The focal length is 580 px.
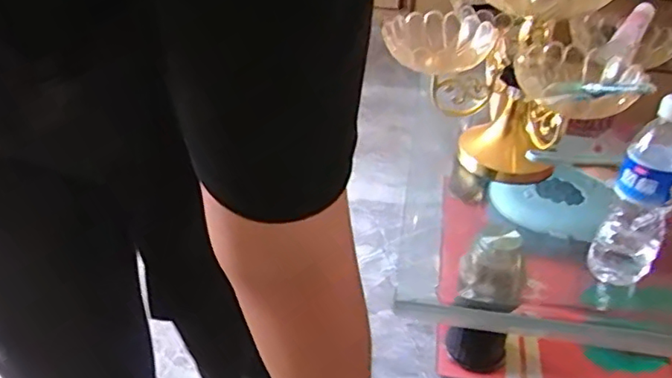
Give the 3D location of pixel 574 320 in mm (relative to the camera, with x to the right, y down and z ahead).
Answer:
(274, 151, 652)

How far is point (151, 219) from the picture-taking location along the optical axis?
402 mm

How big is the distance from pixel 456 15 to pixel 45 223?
60.9cm

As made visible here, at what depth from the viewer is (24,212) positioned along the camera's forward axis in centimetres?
45.4

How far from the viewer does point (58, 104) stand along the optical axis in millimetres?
383

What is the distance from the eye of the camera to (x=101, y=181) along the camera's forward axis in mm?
401

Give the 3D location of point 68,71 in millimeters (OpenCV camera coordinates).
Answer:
(-170, -74, 373)

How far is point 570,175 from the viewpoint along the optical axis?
3.291ft

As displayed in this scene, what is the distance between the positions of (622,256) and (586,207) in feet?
1.24

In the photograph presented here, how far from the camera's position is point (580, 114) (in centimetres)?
62.6

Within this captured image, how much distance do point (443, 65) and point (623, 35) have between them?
26.3 centimetres

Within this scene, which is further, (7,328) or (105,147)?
(7,328)

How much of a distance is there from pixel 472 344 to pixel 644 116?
40.3 centimetres

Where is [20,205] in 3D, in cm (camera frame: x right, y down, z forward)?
(-24.4, 1.3, 45.1)

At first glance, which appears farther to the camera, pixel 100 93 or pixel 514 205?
pixel 514 205

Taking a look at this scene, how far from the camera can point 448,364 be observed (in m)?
0.83

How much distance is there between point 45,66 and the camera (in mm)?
373

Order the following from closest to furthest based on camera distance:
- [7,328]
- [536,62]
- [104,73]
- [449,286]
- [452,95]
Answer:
[104,73]
[7,328]
[536,62]
[452,95]
[449,286]

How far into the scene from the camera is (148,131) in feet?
1.24

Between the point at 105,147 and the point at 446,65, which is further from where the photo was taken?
the point at 446,65

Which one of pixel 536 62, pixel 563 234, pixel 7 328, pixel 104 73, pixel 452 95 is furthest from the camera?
pixel 563 234

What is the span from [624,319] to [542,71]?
0.31 metres

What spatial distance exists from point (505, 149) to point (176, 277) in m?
0.55
